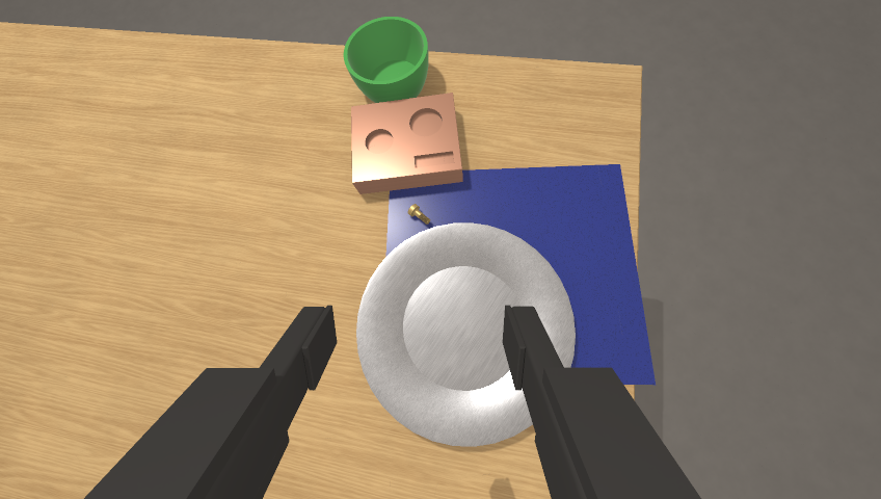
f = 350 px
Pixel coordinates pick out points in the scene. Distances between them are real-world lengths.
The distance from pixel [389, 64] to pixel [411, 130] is 13.7 centimeters.
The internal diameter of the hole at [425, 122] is 4.1 centimeters.
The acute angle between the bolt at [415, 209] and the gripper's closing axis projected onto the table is 41°.
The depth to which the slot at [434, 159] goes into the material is 0.6 centimeters.
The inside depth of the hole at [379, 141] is 0.8 centimeters.
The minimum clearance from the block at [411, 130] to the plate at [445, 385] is 5.9 centimeters.
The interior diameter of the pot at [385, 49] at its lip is 9.8 centimeters.
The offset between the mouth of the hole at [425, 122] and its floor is 0.8 centimeters.
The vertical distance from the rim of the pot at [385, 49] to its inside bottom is 5.5 centimeters.
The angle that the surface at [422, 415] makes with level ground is 9°.
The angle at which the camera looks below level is 72°.
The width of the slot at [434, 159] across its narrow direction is 1.6 centimeters.
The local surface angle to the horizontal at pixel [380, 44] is 77°.
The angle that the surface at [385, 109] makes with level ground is 0°.
